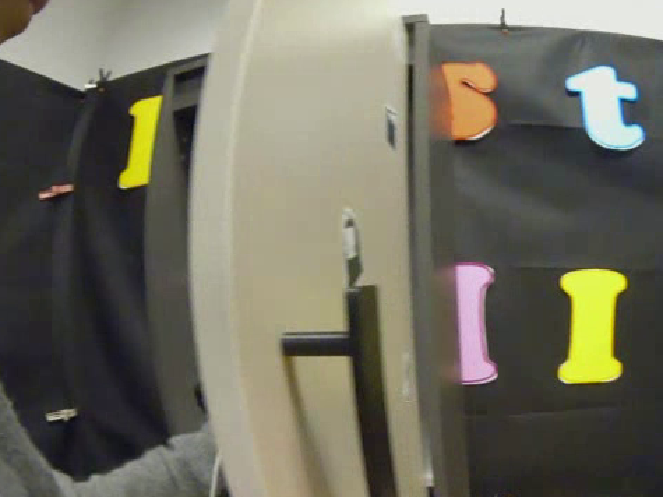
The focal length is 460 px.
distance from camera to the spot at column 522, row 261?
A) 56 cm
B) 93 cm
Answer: B
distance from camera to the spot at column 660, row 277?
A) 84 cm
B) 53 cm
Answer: A
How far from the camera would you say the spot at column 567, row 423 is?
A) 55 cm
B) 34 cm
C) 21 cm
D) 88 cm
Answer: D
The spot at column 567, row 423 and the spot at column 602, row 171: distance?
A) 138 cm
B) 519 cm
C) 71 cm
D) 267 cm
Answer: C
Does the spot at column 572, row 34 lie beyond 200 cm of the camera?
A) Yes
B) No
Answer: B
